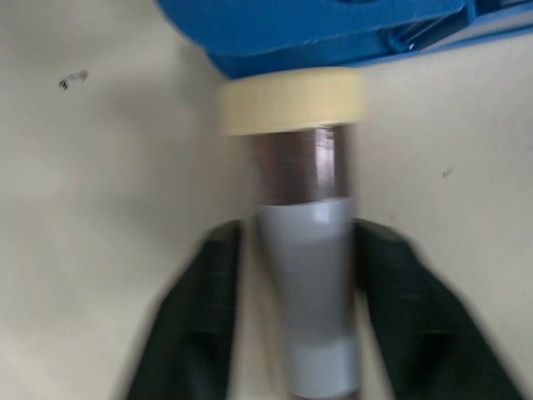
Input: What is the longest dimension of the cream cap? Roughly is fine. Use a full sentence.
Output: The longest visible dimension of the cream cap is 36 millimeters.
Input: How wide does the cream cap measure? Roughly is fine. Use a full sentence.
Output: The width across the cream cap works out to 13 millimeters.
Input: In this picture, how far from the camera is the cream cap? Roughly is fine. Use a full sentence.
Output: Looking through the camera, the cream cap is about 75 millimeters away.
